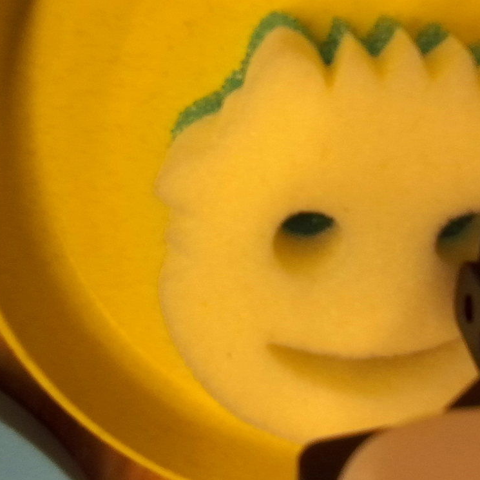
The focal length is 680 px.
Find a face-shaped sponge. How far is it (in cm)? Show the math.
Location: (325, 180)
Endpoints: (226, 407), (458, 41)
Span in the image = √((458 - 226)² + (407 - 41)²) = 433 px
Actual span ≈ 9.7 cm
Distance from the camera = focal length × actual span / span in the image = 680 × 9.7 / 433 = 15.2 cm
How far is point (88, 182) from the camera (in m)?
0.176
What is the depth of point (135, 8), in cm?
15.5
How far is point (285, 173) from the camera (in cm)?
14.1
